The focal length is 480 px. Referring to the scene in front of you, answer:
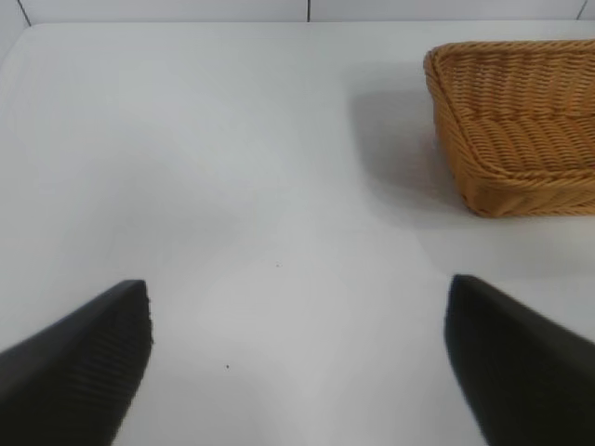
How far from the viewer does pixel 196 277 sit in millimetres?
401

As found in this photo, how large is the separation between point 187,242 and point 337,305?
0.469 ft

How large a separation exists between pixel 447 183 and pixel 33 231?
390mm

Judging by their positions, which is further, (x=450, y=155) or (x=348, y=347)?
(x=450, y=155)

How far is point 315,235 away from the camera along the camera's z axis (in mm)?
434

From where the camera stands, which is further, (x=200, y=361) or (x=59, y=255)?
(x=59, y=255)

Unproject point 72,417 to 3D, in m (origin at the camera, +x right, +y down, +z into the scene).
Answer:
(-0.041, 0.037, 0.086)

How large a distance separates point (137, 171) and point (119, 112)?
10.0cm

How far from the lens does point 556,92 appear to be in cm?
52.2

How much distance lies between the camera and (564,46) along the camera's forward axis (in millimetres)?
497

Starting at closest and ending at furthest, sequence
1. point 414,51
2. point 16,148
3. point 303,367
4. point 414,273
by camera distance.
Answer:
point 303,367
point 414,273
point 16,148
point 414,51

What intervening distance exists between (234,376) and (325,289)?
0.10 metres

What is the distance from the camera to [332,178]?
484mm

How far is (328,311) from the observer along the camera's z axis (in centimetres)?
38.3

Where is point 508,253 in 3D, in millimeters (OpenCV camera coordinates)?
(180, 38, 426)

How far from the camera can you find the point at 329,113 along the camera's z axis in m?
0.55

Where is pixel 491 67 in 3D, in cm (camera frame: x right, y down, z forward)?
(19.6, -15.0, 50.4)

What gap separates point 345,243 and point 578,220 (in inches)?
8.72

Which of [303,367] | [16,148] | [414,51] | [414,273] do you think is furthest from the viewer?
[414,51]

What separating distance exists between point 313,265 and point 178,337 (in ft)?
0.41

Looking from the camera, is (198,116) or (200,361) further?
(198,116)

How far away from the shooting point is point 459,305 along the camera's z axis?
11.5cm

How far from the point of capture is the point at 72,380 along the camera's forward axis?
0.09m
